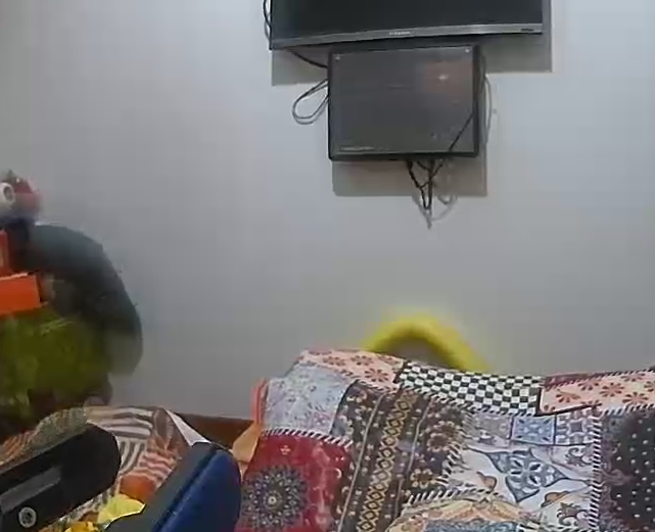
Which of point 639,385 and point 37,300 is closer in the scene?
point 639,385

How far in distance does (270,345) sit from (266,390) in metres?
0.885

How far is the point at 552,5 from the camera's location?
4.824ft

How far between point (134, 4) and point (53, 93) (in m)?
0.431

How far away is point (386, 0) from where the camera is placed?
1539mm

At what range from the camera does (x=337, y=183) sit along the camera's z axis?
173.8 centimetres

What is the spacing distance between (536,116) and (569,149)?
0.396 ft

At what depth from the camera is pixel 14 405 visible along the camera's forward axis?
1619 millimetres

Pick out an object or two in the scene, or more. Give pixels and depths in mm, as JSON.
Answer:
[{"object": "cluttered stand", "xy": [10, 306], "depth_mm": 1636}]

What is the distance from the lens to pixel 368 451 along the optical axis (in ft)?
2.836

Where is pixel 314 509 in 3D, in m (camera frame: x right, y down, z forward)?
(-0.029, 0.322, 0.806)

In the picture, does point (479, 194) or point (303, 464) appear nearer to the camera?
point (303, 464)

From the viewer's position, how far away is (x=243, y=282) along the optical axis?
188.2 centimetres

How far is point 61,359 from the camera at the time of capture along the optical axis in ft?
5.902

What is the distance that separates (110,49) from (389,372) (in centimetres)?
149.5

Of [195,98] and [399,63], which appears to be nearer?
[399,63]

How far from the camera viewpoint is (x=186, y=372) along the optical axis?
2.009 m

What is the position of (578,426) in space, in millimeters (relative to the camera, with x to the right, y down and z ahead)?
(376, 248, 888)
